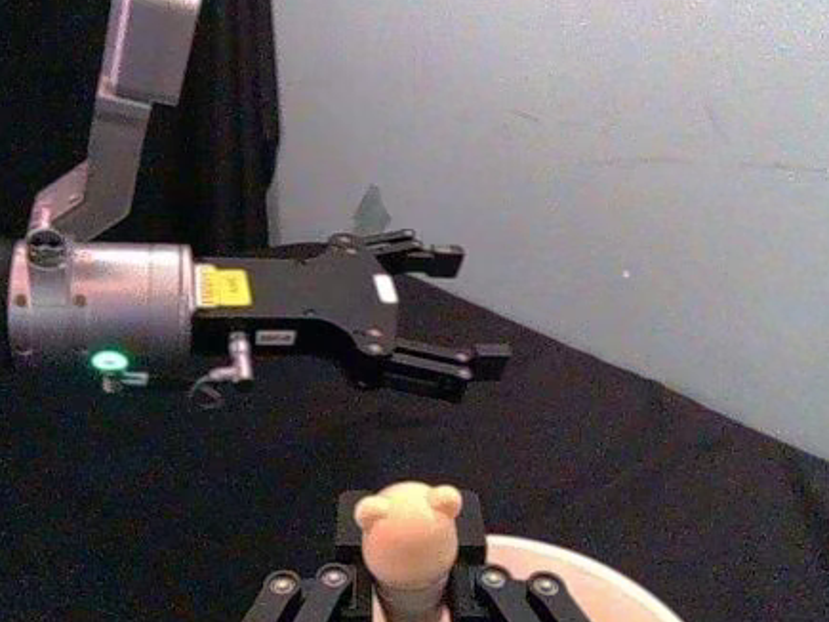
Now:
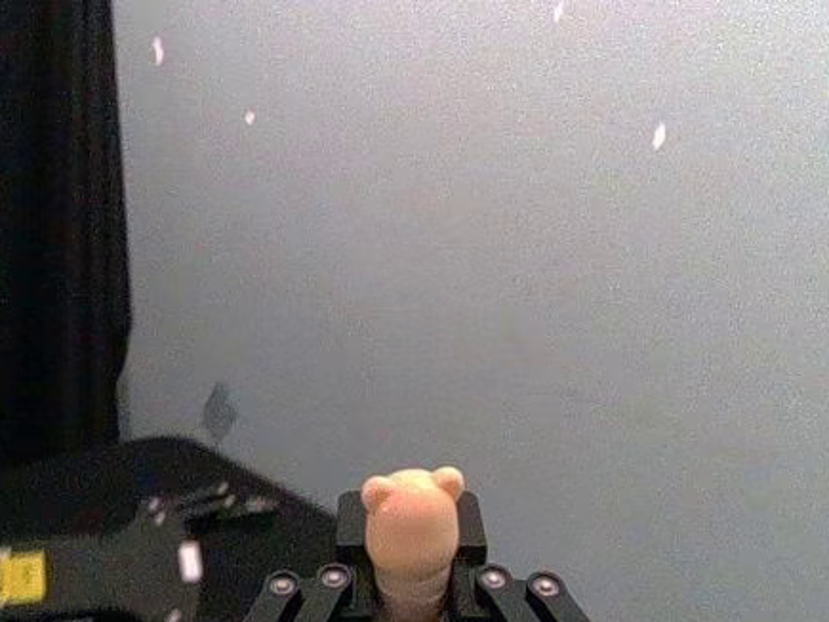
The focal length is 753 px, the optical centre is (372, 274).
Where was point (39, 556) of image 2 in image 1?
[241, 271]
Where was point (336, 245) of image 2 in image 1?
[502, 24]
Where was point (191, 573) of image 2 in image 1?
[387, 297]
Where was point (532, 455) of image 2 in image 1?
[720, 232]
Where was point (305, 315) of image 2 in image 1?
[465, 105]
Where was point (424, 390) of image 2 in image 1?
[596, 172]
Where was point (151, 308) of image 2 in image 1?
[299, 116]
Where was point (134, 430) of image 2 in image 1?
[283, 241]
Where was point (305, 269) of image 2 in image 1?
[466, 56]
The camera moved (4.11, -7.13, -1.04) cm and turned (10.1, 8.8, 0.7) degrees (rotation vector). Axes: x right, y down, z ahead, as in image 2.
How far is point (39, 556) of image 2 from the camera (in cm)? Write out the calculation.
Match in image 1: (241, 271)
Lens distortion: small
With the camera's turn undone = (241, 271) rotated by (-10.1, -8.8, -0.7) degrees = (115, 410)
Disparity in y = 410 - 556 = -146 px
Pixels from centre = 410 - 274 = 136 px
Depth = (focal length * move down - pixels from centre * move ahead) / disparity = (753 * (-7.13) - 136 * (-1.04)) / (-146) = (-5368.89 - (-141.44)) / (-146) = -5227.45 / (-146) = 35.8 cm
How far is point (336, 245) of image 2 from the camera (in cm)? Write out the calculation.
Match in image 1: (502, 24)
Lens distortion: small
With the camera's turn undone = (502, 24) rotated by (-10.1, -8.8, -0.7) degrees = (380, 166)
Disparity in y = 166 - 245 = -79 px
Pixels from centre = 166 - 274 = -108 px
Depth = (focal length * move down - pixels from centre * move ahead) / disparity = (753 * (-7.13) - (-108) * (-1.04)) / (-79) = (-5368.89 - 112.32) / (-79) = -5481.21 / (-79) = 69.4 cm
